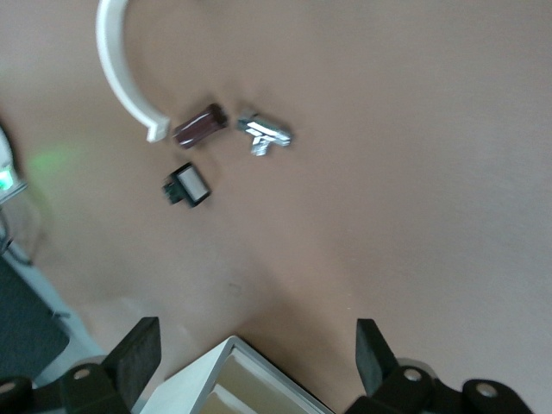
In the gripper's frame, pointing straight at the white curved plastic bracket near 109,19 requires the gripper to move up.
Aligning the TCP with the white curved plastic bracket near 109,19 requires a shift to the left.
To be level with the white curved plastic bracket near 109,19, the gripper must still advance 20.6 centimetres.
